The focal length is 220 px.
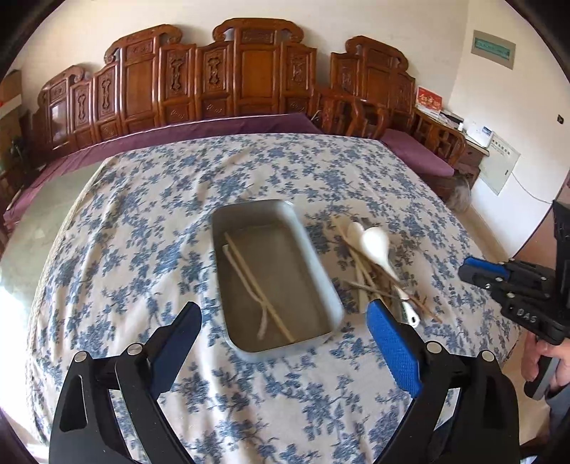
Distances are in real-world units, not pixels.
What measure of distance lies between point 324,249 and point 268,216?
10.3 centimetres

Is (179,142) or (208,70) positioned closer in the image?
(179,142)

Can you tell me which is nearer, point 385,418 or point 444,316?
point 385,418

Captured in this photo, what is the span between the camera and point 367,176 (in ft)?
1.711

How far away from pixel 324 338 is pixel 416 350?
0.158 metres

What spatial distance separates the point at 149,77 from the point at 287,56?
819mm

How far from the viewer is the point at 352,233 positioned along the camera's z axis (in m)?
0.349

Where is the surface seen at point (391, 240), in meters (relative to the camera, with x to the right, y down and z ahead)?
(0.199, -0.005, 0.375)

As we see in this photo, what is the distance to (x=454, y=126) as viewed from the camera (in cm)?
117.6

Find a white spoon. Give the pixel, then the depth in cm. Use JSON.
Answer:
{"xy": [241, 278], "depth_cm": 29.5}

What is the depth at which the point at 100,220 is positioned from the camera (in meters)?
0.337

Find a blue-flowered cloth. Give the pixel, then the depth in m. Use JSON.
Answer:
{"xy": [249, 171], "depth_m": 0.475}

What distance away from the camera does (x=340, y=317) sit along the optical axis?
219 millimetres

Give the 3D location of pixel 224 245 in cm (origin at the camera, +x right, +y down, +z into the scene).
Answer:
(-9.0, 0.4, 32.0)

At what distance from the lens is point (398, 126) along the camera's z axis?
1.295 m

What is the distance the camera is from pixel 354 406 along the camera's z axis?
0.629 ft

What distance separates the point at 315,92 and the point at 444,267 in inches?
46.58

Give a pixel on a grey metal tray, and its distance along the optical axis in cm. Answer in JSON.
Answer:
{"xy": [279, 267], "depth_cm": 31.2}

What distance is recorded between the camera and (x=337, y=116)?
2.877 ft

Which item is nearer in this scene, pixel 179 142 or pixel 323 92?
pixel 179 142
